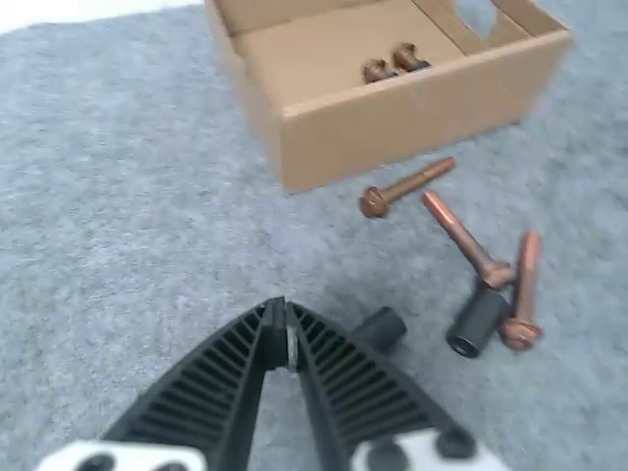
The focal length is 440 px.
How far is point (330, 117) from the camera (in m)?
0.242
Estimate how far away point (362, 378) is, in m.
0.093
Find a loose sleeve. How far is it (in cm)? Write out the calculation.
Pixel: (378, 329)
Edge pixels: (368, 318), (394, 344)
Span in the image = √((394 − 368)² + (344 − 318)²) = 37 px
Physical span ≈ 1.8 cm
Distance from the camera = focal length × physical span / span in the image = 440 × 1.8 / 37 = 21.4 cm
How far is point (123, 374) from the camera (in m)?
0.228
